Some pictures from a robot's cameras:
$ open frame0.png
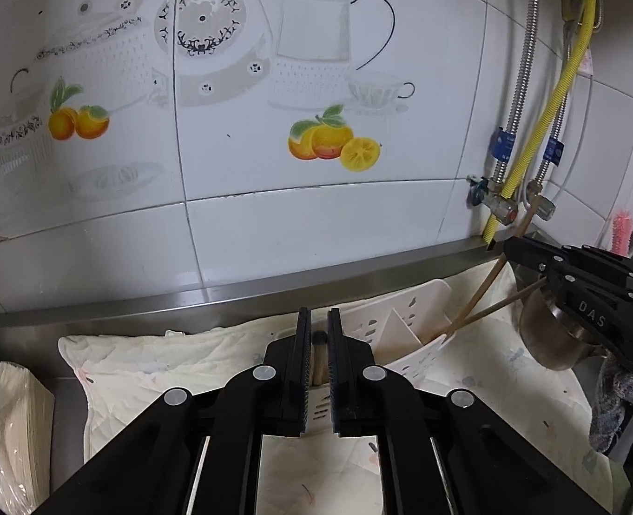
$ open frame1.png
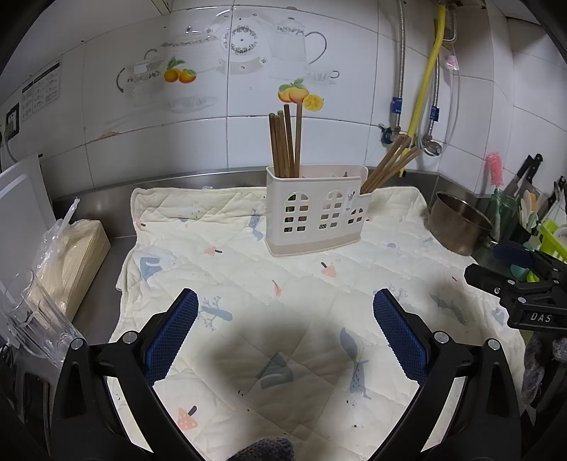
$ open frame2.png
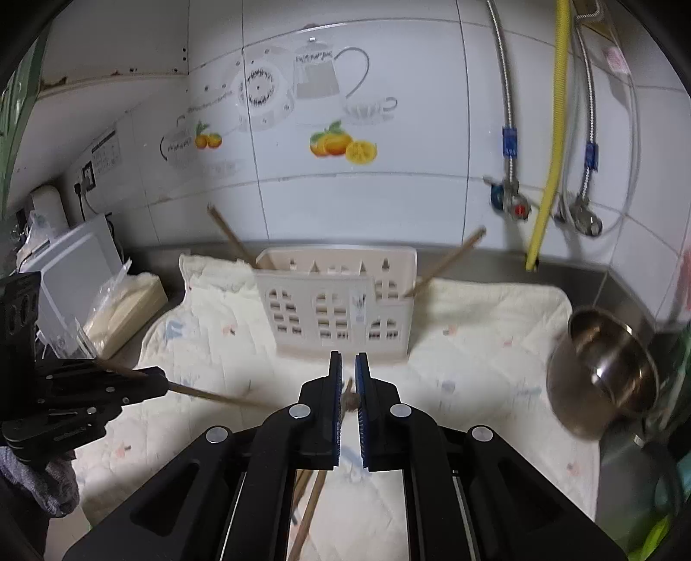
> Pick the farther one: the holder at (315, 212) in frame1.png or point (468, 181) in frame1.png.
That's point (468, 181) in frame1.png.
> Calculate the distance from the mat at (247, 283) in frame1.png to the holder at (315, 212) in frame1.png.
approx 15.5 cm
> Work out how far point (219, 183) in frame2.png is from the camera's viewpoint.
41.7 cm, roughly.
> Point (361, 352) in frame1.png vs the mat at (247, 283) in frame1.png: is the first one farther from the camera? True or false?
false
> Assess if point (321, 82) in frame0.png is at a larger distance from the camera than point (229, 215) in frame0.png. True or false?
false
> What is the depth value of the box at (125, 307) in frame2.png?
The depth is 43.1 cm.
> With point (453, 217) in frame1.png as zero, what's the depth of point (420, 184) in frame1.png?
About 18.8 cm further away.
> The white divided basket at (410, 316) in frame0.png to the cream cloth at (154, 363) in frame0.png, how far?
~30.7 cm
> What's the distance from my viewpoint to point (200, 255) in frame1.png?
Depth: 36.1 cm.
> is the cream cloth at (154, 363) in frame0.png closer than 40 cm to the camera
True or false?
true
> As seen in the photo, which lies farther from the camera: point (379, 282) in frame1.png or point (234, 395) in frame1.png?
Point (379, 282) in frame1.png, I'd say.
